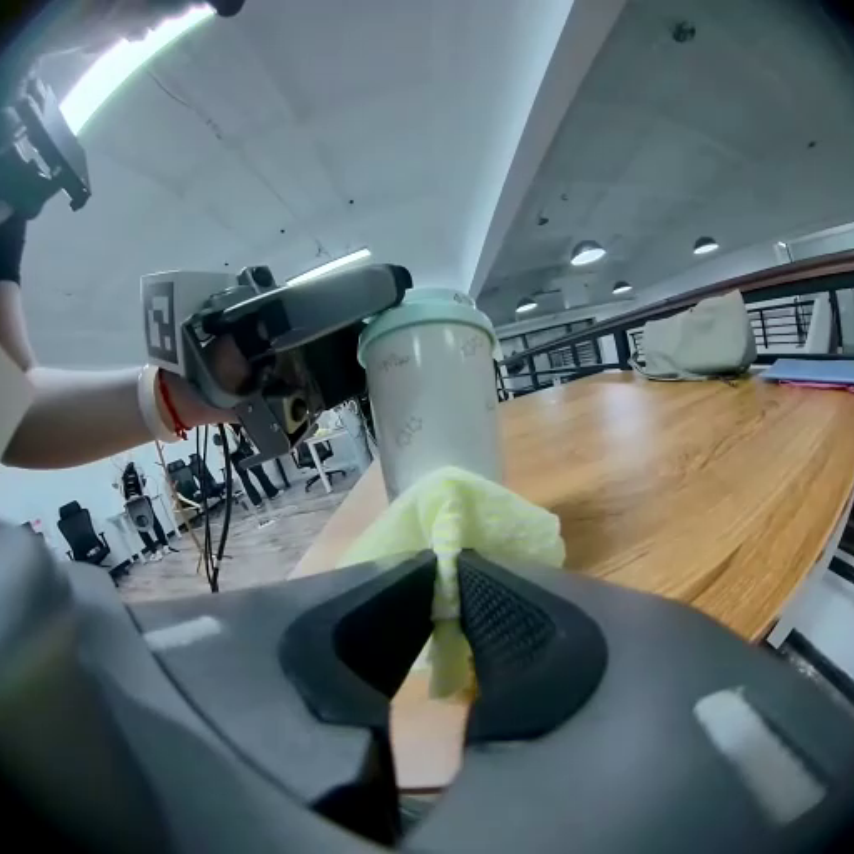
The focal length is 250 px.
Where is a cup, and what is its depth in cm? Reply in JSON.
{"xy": [424, 354], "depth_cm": 13.0}
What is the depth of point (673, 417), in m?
0.327
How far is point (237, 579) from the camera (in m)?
1.589
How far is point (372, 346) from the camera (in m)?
0.138
